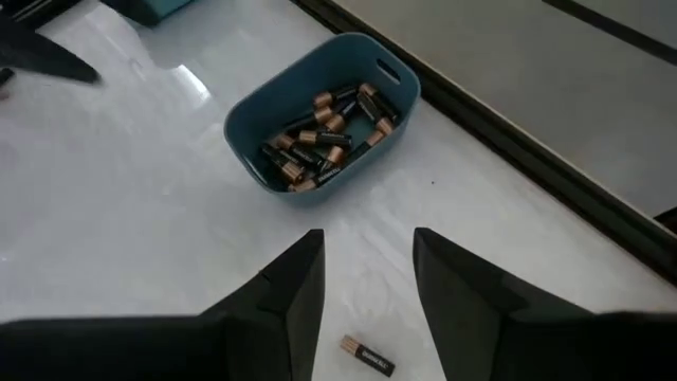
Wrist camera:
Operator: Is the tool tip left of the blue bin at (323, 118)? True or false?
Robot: false
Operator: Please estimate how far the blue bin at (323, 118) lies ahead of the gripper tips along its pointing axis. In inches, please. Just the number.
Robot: 9.2
